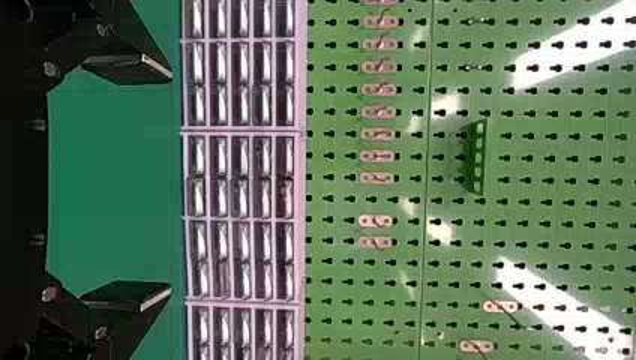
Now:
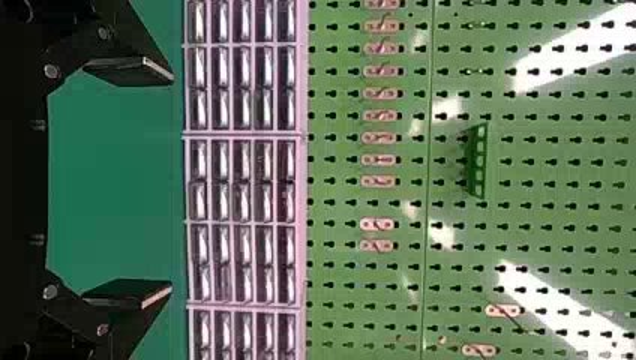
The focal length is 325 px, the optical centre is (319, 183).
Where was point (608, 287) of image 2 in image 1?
[605, 283]
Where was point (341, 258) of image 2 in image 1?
[339, 255]
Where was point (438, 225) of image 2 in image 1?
[437, 222]
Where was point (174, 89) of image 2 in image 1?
[173, 86]
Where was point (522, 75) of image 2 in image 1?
[522, 72]
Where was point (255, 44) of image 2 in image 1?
[254, 39]
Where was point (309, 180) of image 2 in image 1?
[308, 177]
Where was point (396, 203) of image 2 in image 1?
[395, 199]
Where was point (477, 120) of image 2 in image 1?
[476, 117]
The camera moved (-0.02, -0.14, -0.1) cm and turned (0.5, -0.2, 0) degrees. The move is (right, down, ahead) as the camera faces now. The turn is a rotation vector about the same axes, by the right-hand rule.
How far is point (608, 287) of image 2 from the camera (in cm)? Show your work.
Same point in image 1: (605, 283)
Lens distortion: small
With the camera's turn undone = (605, 283) rotated by (-0.5, 0.2, 0) degrees = (608, 286)
Disparity in y = 286 − 287 = -1 px, too small to triangulate
Estimated depth ≈ 73.3 cm
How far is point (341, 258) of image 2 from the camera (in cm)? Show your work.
Same point in image 1: (339, 255)
Lens distortion: small
With the camera's turn undone = (339, 255) rotated by (-0.5, 0.2, 0) degrees = (340, 258)
Disparity in x = 340 − 341 = -1 px, too small to triangulate
Estimated depth ≈ 76.7 cm
